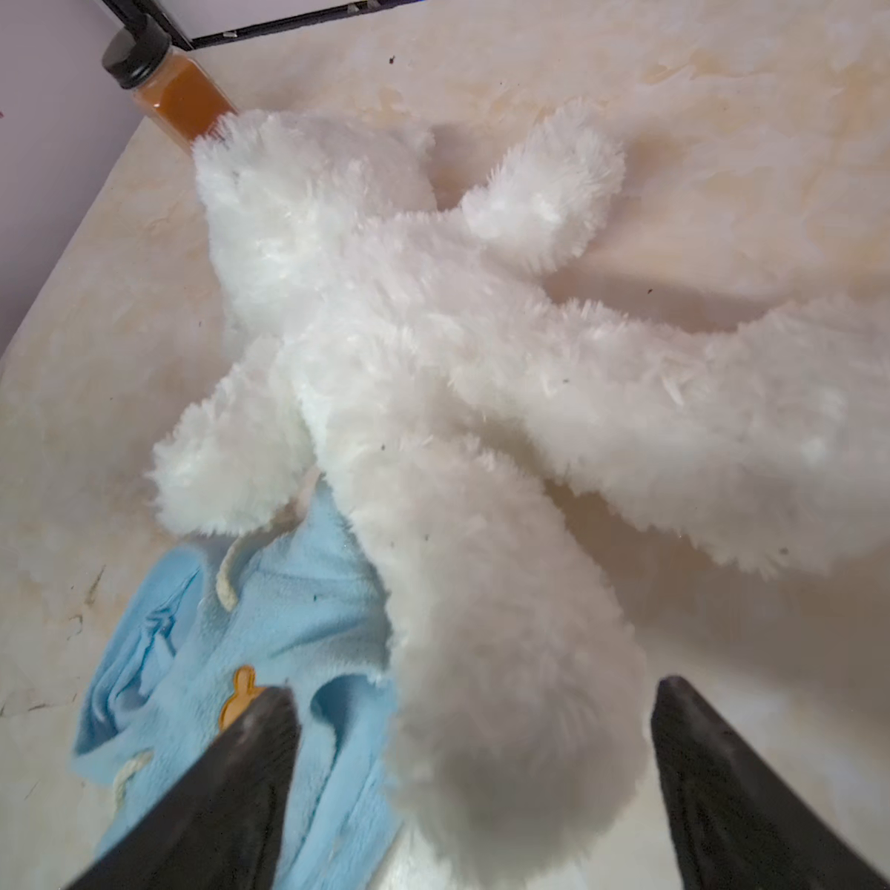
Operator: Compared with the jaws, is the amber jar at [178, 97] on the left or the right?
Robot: left
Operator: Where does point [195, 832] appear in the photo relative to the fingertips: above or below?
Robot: below
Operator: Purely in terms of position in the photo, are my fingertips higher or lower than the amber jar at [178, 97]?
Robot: lower
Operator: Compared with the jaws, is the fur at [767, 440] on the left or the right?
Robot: right
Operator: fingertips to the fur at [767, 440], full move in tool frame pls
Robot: right 75 mm, then up 28 mm, then forward 47 mm
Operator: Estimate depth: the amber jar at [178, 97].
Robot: 325 mm
